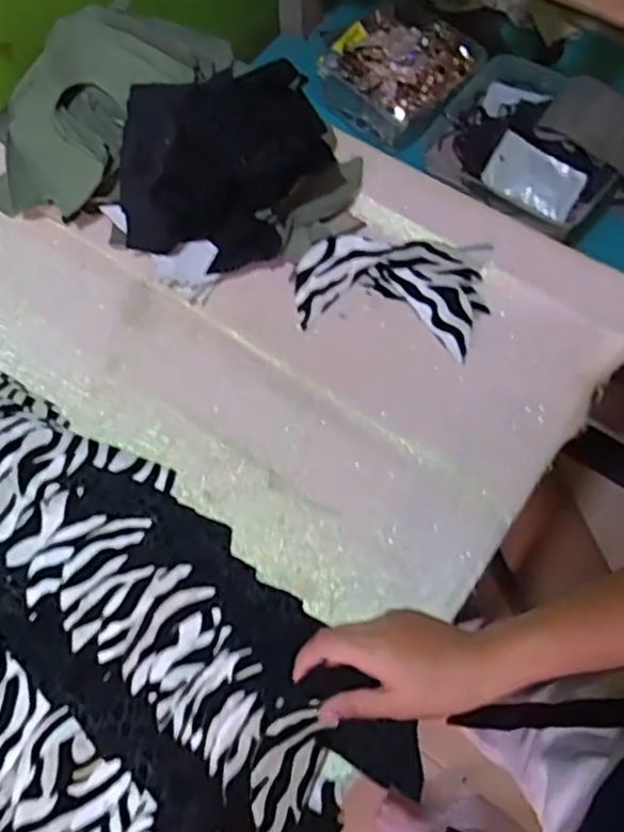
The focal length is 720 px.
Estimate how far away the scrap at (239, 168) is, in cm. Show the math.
Edges: (118, 165), (335, 164)
True span ≈ 19.6 cm
Span in pixels = √((335 - 118)² + (165 - 164)²) = 217 px
Depth = focal length · true span / span in pixels = 720 · 19.6 / 217 = 65.0 cm
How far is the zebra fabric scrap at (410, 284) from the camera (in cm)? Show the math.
Edges: (293, 272), (488, 311)
True span ≈ 17.4 cm
Span in pixels = √((488 - 293)² + (311 - 272)²) = 199 px
Depth = focal length · true span / span in pixels = 720 · 17.4 / 199 = 63.0 cm
